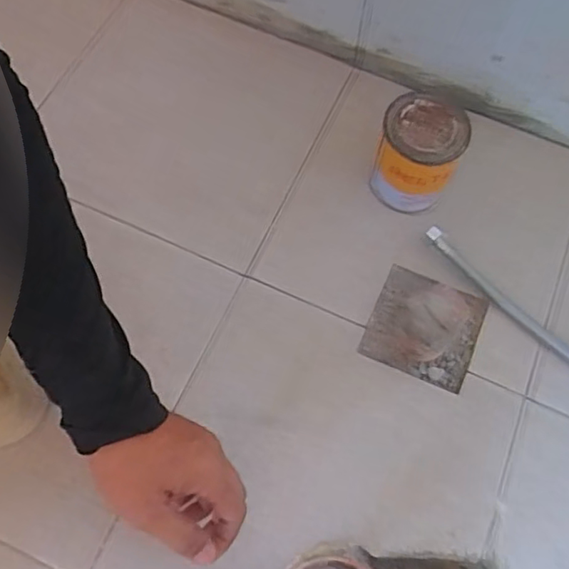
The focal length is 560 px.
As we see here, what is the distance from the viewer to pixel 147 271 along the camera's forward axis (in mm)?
555

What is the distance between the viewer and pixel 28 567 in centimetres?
46.9

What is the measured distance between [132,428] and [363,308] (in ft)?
0.819

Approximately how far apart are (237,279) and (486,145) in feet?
0.968

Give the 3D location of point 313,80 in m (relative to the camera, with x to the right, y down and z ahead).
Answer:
(0.033, -0.232, 0.623)

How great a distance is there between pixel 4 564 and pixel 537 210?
0.571 m

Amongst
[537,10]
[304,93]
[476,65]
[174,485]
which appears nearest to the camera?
[174,485]

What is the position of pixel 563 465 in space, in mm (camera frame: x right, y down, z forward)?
(245, 158, 485)

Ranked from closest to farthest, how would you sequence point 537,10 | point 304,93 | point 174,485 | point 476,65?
1. point 174,485
2. point 537,10
3. point 476,65
4. point 304,93

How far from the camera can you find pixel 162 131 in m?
0.620

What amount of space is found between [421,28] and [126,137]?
33.1 cm

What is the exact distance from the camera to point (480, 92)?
1.841 feet

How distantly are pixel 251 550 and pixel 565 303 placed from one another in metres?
0.362

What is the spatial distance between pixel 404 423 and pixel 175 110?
16.41 inches

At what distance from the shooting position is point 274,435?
0.503 metres

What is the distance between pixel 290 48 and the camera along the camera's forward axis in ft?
2.065

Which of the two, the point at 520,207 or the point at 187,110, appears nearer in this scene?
the point at 520,207

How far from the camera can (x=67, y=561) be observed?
1.546 ft

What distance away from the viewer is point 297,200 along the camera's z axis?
0.591 metres

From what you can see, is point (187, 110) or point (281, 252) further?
point (187, 110)

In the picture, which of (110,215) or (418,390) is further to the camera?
(110,215)

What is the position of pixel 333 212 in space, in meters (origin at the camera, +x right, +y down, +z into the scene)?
(0.052, -0.077, 0.583)

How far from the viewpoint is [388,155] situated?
1.645 feet
